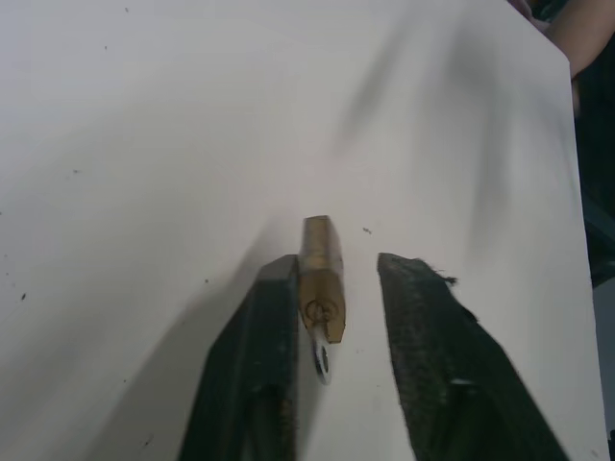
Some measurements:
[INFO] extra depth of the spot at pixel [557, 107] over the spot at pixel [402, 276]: 0.274 m
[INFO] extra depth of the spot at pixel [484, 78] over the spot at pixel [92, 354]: 0.208 m
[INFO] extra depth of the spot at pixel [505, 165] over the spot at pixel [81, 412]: 0.160 m
